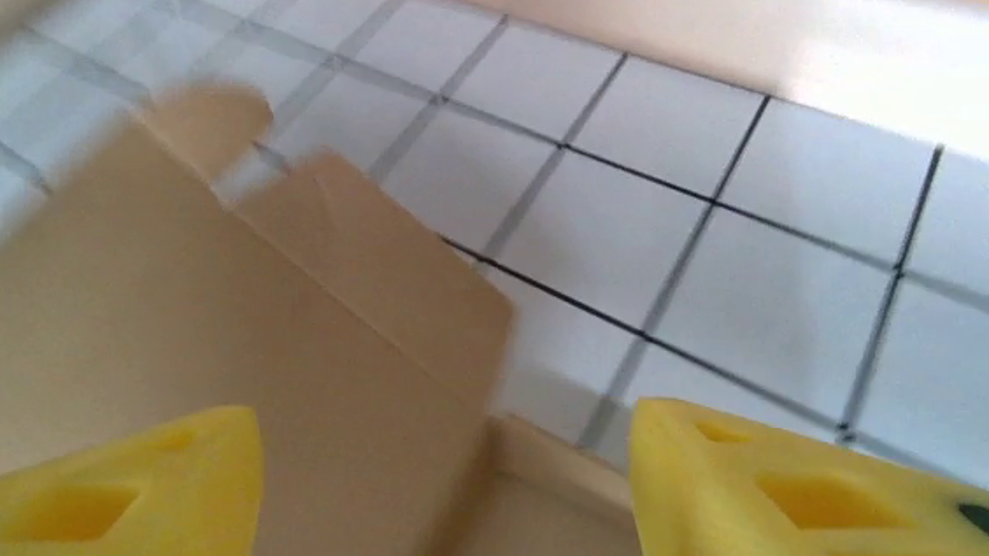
**How far is the cardboard at (144,302) laterally from where the fingertips are?
[1] right: 10.6 centimetres
[2] left: 10.6 centimetres**
2

**tcp to the cardboard at (144,302) along the approach axis, how far
[1] 13.8 centimetres
[2] 20.7 centimetres**
1

